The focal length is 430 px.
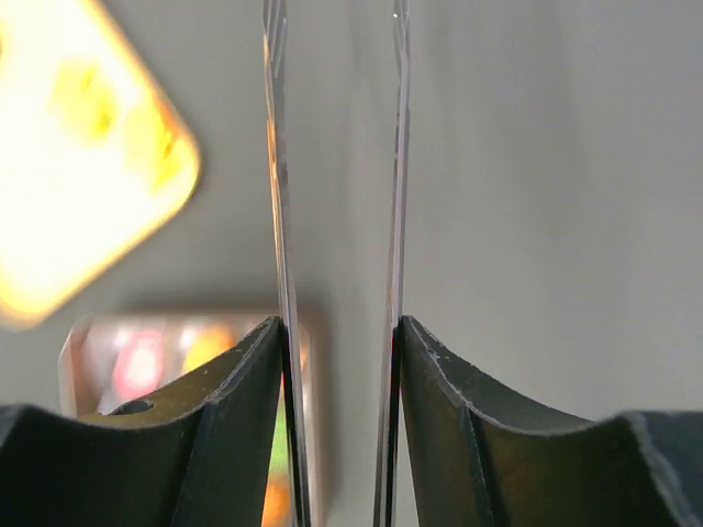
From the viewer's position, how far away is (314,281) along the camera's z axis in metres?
0.342

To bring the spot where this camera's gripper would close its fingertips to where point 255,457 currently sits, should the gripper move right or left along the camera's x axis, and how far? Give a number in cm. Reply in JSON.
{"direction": "left", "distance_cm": 1.8}

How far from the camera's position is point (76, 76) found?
345 mm

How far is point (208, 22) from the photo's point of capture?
332 millimetres

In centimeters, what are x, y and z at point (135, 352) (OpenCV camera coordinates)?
(-17.5, 7.0, 34.7)

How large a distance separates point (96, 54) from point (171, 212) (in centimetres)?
14.2

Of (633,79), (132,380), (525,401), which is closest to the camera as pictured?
(525,401)

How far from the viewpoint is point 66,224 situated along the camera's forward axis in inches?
14.16

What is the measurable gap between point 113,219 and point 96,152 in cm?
5.6

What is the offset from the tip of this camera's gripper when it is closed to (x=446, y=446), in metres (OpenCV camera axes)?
(0.021, 0.012, -0.072)

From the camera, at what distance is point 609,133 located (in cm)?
30.7

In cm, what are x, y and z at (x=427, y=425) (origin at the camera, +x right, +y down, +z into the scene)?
(1.7, 3.5, 9.4)

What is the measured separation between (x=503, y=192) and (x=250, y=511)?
0.929ft

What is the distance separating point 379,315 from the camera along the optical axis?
0.338 metres

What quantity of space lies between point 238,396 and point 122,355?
1.040 ft

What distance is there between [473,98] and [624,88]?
105 millimetres

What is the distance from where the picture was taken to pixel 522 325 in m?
0.326

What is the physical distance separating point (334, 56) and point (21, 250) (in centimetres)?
31.1

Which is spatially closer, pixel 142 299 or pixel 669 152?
pixel 669 152

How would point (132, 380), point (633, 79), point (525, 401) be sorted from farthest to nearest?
point (132, 380), point (633, 79), point (525, 401)

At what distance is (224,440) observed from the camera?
0.240 ft

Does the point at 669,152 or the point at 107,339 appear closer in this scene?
the point at 669,152

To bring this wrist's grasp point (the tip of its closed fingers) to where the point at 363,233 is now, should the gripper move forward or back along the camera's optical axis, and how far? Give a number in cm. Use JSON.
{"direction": "forward", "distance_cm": 18.4}

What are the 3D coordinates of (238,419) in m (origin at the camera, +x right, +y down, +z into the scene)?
(-0.022, 0.030, 0.083)

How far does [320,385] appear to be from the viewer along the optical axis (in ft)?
1.125

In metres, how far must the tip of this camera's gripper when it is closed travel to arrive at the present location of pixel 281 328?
0.025

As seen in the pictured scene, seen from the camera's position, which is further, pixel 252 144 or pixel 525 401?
pixel 252 144
